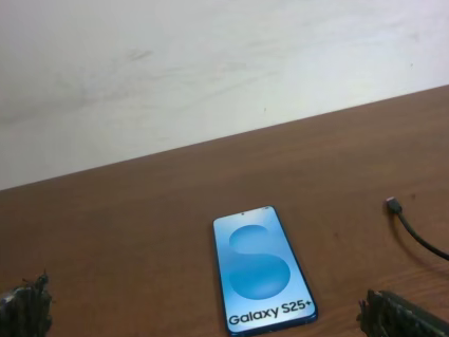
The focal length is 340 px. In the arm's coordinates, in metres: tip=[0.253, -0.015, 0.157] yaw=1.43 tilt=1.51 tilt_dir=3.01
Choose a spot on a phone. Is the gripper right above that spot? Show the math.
Phone: at (267, 299)
Going straight down, the gripper lands: below the picture
Error right in the picture ≈ 0.012 m
Error up in the picture ≈ 0.142 m
Picture right, in the arm's axes = (cos(yaw), sin(yaw)) = (cos(1.43), sin(1.43)) = (0.140, 0.990)
Picture up, in the arm's axes = (-sin(yaw), cos(yaw)) = (-0.990, 0.140)
Move = error right · picture right + error up · picture up = 0.012 · (0.140, 0.990) + 0.142 · (-0.990, 0.140) = (-0.139, 0.032) m
Goal = tip + move = (0.253, -0.015) + (-0.139, 0.032) = (0.114, 0.017) m
Distance to move = √((-0.139)² + 0.032²) = 0.143 m
Lined up (within 0.02 m)? 0.143 ≥ 0.02, so no
